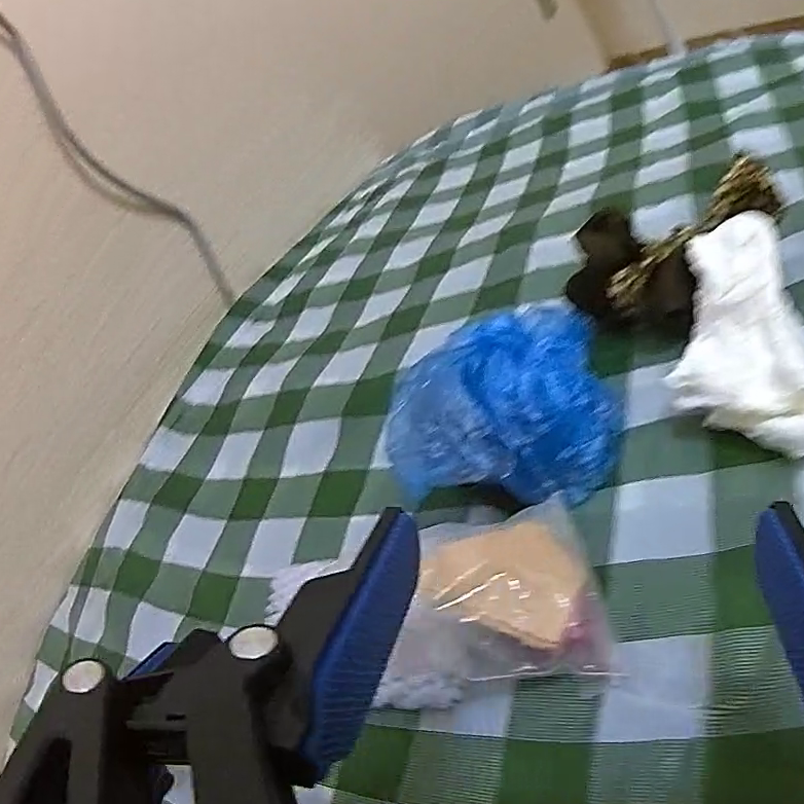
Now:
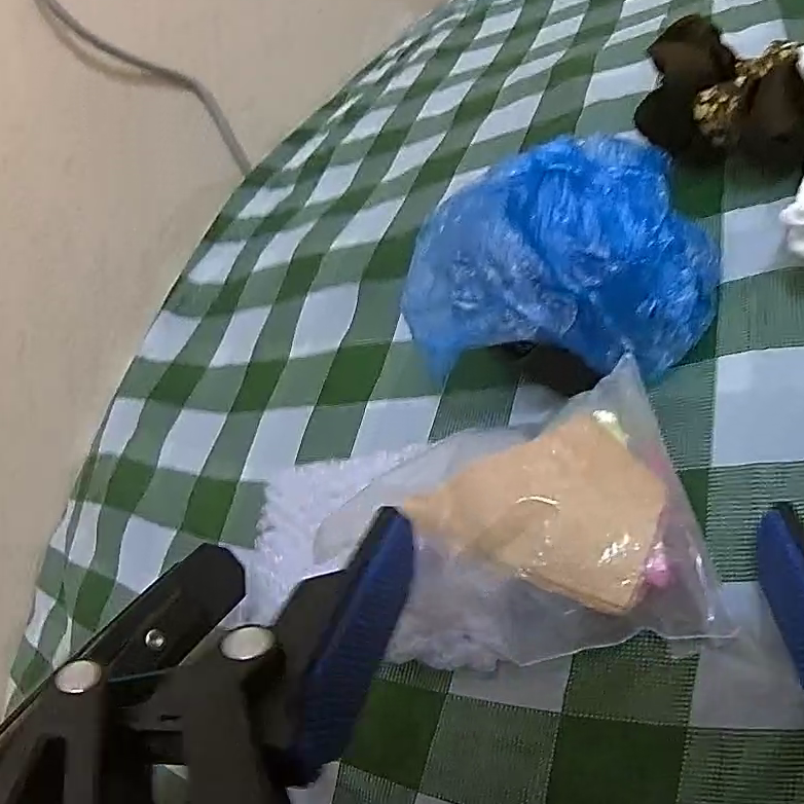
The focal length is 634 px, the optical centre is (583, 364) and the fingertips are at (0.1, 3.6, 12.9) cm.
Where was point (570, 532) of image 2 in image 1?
[516, 595]
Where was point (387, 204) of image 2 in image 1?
[360, 349]
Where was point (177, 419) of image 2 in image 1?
[180, 523]
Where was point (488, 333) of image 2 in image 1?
[450, 476]
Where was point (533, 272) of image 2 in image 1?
[483, 431]
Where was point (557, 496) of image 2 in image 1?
[505, 570]
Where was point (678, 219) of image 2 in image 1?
[594, 381]
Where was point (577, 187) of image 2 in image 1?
[515, 359]
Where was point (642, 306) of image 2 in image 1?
[562, 455]
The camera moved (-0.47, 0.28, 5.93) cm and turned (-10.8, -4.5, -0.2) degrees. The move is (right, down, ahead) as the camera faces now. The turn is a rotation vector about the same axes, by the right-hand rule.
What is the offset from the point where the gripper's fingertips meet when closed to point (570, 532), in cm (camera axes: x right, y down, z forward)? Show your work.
Match in image 1: (516, 595)
Lens distortion: too large to triangulate
Estimated depth ≈ 11.6 cm
Right of the camera = (x − centre x) × depth ÷ focal length = (570 − 583) × 11.6 ÷ 634 = -0.2 cm
Down from the camera = (y − centre y) × depth ÷ focal length = (532 − 364) × 11.6 ÷ 634 = 3.1 cm
From the fingertips = (right, down, depth) − fingertips = (-0.2, 3.1, 11.6) − (0.1, 3.6, 12.9) = (-0.3, -0.5, -1.3) cm
If I closed now, would that point be between the fingertips? yes
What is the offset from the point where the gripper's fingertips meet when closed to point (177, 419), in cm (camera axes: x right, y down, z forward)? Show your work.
Match in image 1: (180, 523)
Lens distortion: too large to triangulate
Estimated depth ≈ 25.3 cm
Right of the camera ≈ -19.1 cm
Down from the camera ≈ 2.6 cm
From the fingertips = (right, down, depth) − fingertips = (-19.1, 2.6, 25.3) − (0.1, 3.6, 12.9) = (-19.2, -1.0, 12.4) cm
If I closed now, would that point be between the fingertips? no
